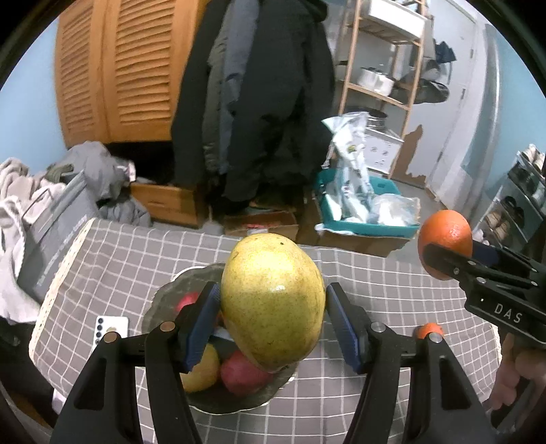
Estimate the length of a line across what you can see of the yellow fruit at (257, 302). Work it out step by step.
Real size ≈ 5.4 cm
Edges: (220, 302), (325, 302)
Size in pixels = 325 - 220 = 105 px
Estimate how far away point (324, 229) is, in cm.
58.1
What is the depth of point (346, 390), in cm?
23.7
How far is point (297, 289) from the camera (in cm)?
9.3
